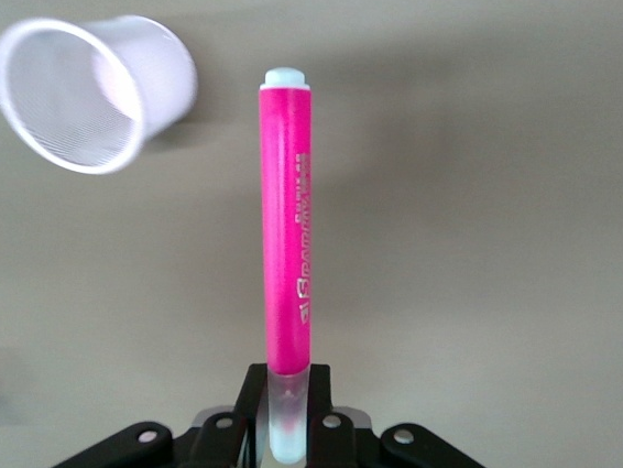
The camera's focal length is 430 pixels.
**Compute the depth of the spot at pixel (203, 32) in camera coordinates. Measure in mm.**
312 mm

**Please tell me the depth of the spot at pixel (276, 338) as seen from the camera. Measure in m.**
0.138 m

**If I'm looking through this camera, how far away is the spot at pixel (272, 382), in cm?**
14.4 cm

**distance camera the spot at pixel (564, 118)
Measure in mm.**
307 mm

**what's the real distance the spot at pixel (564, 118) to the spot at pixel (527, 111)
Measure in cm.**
2.7 cm

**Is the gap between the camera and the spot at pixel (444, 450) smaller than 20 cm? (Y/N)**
Y

